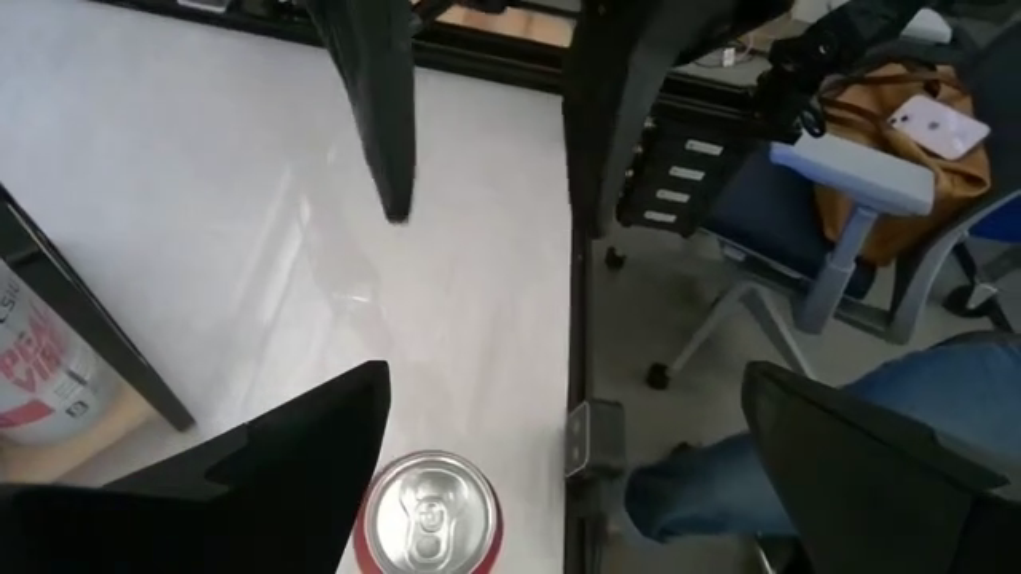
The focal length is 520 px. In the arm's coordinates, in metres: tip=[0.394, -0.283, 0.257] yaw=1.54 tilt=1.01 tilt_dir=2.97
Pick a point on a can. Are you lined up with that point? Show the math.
Can: pixel (431, 515)
Where the gripper would land if it went straight down: (472, 526)
Error right in the picture ≈ -0.017 m
Error up in the picture ≈ 0.003 m
Picture right, in the arm's axes = (cos(yaw), sin(yaw)) = (cos(1.54), sin(1.54)) = (0.031, 1.000)
Picture up, in the arm's axes = (-sin(yaw), cos(yaw)) = (-1.000, 0.031)
Move = error right × picture right + error up × picture up = -0.017 × (0.031, 1.000) + 0.003 × (-1.000, 0.031) = (-0.004, -0.017) m
Goal = tip + move = (0.394, -0.283) + (-0.004, -0.017) = (0.390, -0.300) m
Length of the move = √((-0.004)² + (-0.017)²) = 0.017 m
Lined up (within 0.02 m)? 0.017 < 0.02, so yes
